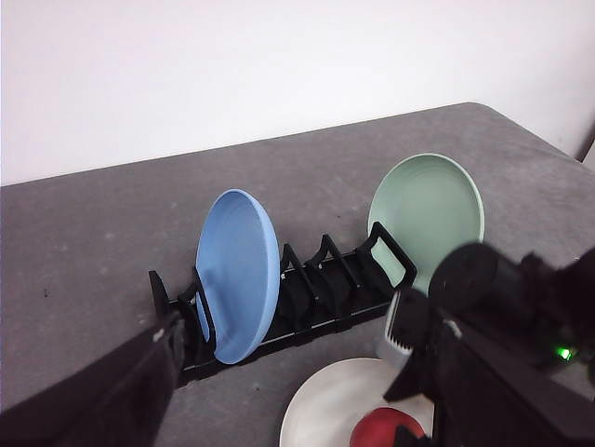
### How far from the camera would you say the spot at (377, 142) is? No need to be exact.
95 cm, roughly.

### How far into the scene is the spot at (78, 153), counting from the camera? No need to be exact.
76 cm from the camera.

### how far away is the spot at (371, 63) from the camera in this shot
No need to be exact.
Its depth is about 92 cm.

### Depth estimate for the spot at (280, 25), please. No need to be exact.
The camera is 77 cm from the spot at (280, 25).

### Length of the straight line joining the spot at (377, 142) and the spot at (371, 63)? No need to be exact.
Best guess: 17 cm.

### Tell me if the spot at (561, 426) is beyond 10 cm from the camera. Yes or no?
No.

